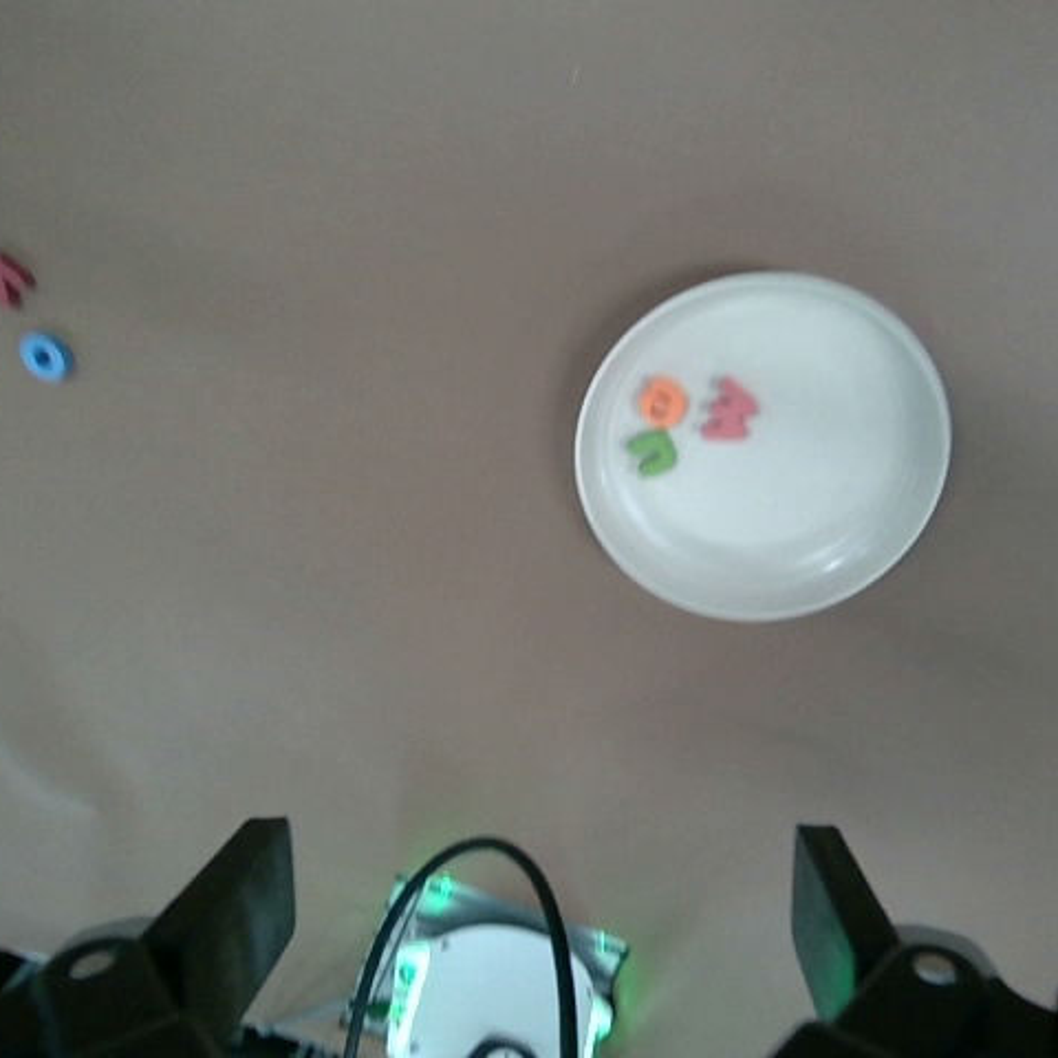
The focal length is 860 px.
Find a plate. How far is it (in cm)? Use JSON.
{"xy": [761, 457], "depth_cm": 47.8}
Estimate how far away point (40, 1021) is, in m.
0.10
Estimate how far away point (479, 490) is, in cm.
50.7
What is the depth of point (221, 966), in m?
0.12
